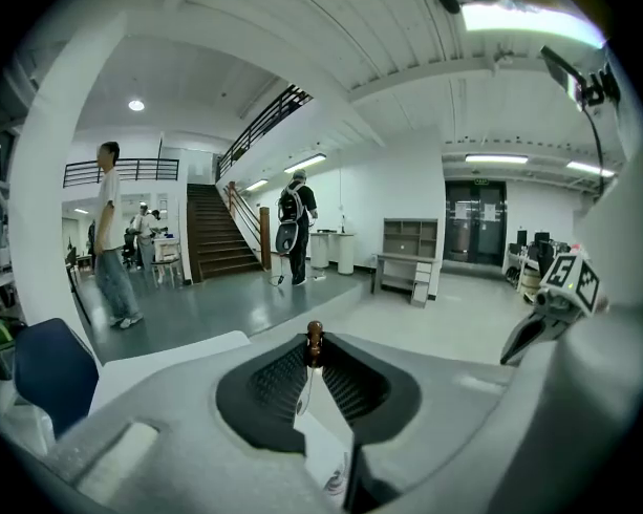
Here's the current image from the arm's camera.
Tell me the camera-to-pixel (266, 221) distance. Close to 3.06 meters.
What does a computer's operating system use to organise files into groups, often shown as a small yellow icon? Folders
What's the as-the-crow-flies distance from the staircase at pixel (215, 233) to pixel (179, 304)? Straight line: 2.29 meters.
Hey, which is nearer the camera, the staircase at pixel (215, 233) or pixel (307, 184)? Pretty sure it's the staircase at pixel (215, 233).
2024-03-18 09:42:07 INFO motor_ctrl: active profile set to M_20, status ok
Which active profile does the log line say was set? M_20
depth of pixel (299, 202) Estimated at 2.06 meters.
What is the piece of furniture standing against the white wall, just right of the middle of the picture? It is a grey desk with a shelf unit on top.
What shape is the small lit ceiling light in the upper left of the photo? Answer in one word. Round
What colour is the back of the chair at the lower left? Dark blue
